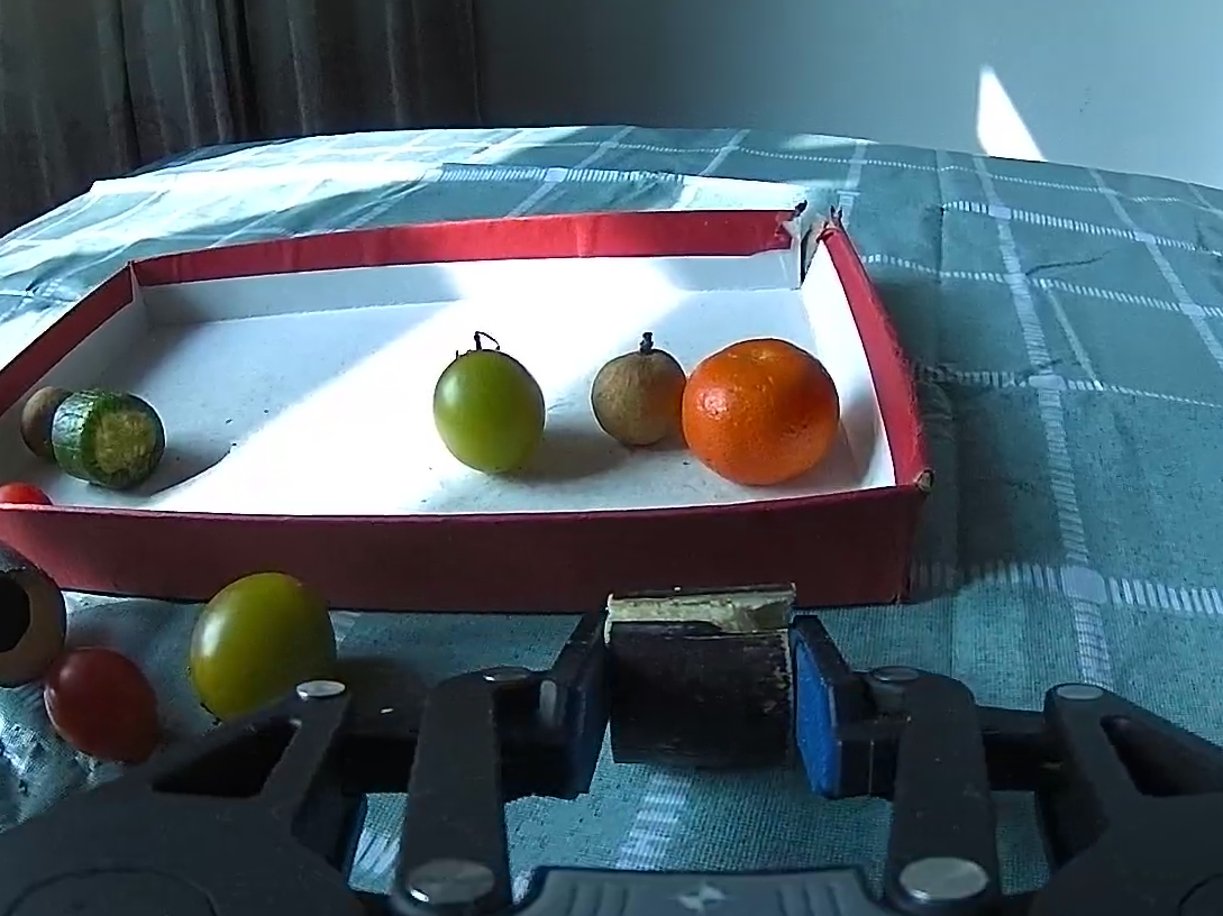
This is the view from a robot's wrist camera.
Query: Tell which is farther away: the brown longan or the shallow red box. Return JSON.
Result: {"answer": "brown longan"}
Query: Can you estimate how wide the green tomato located at (490, 411) actually is (centimeters)? No need to be exact. Return JSON.
Result: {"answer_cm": 4}
Query: What's the brown longan's width (centimeters)? No need to be exact. Return JSON.
Result: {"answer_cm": 3}
Query: Could you estimate how far the orange mandarin is from the camera (centimeters)? No need to be exact. Return JSON.
Result: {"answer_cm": 22}
Query: Farther one, the table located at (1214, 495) or the red cherry tomato located at (102, 703)? Return JSON.
Result: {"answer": "table"}
